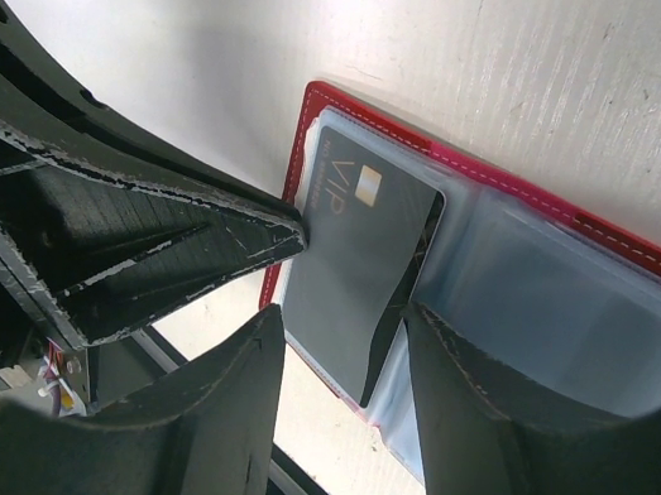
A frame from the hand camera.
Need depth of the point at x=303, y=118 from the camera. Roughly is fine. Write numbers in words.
seven inches
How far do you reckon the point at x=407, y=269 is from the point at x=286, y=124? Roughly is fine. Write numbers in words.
three inches
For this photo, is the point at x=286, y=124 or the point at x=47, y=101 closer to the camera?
the point at x=47, y=101
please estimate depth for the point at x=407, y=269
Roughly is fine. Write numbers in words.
six inches
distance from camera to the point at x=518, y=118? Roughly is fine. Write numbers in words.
five inches
